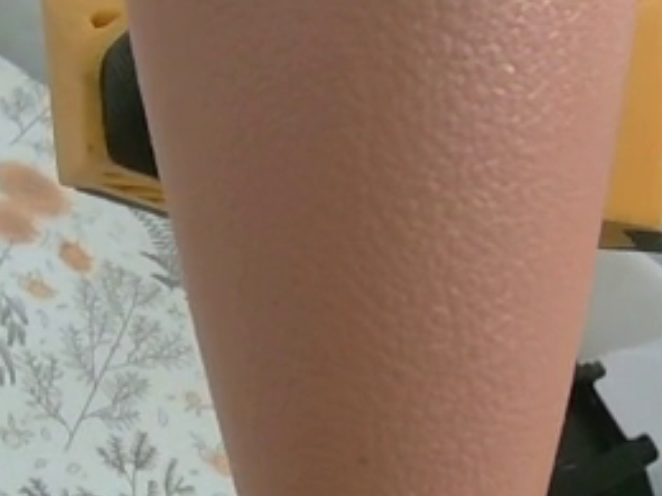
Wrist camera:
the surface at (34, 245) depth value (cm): 55.2
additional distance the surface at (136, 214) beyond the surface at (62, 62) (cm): 49.1
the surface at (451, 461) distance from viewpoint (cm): 5.5
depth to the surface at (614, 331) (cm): 81.7
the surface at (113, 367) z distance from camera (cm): 51.3
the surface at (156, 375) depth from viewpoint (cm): 52.9
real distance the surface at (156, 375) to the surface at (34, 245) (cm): 10.0
